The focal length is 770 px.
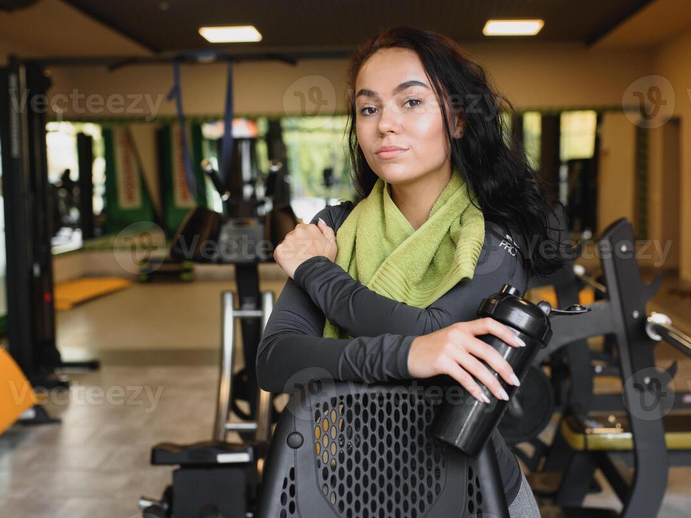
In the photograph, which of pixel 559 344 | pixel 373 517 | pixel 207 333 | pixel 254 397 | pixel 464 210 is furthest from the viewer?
pixel 207 333

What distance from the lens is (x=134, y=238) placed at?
1171 centimetres

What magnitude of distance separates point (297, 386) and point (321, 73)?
10340 millimetres

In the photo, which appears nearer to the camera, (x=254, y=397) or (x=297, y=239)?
(x=297, y=239)

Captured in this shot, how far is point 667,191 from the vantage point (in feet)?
34.4

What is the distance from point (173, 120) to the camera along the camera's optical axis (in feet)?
37.1

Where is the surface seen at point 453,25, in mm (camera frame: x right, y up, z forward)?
(1279, 2754, 9115)

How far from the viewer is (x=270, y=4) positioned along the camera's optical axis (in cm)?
796

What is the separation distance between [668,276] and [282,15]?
5942mm

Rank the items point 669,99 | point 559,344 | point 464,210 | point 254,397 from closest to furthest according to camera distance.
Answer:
point 464,210
point 559,344
point 254,397
point 669,99

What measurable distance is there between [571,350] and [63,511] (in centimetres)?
213

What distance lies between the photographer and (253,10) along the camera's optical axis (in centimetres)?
821

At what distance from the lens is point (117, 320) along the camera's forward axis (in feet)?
25.5

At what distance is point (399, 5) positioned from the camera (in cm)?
811

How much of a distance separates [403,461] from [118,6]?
7.91 m

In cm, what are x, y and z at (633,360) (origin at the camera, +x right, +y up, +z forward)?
(83, -29, 222)

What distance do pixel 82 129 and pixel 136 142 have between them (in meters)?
0.77

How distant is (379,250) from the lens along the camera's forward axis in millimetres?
1150

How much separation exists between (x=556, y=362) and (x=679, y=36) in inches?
301

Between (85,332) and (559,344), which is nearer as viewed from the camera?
(559,344)

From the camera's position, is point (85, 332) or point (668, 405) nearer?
point (668, 405)

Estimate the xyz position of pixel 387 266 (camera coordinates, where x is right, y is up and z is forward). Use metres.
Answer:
(0.06, -0.01, 1.10)

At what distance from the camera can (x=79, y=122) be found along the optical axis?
11233mm
